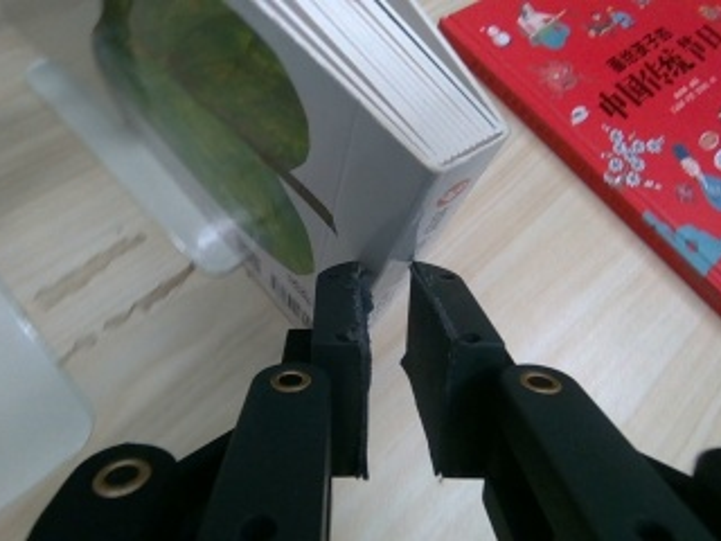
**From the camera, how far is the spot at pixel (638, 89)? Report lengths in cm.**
25.8 centimeters

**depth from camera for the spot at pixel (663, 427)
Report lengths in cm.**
19.8 centimeters

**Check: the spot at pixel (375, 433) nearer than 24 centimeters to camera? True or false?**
true

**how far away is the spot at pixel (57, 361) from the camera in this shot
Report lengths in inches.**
6.6 inches

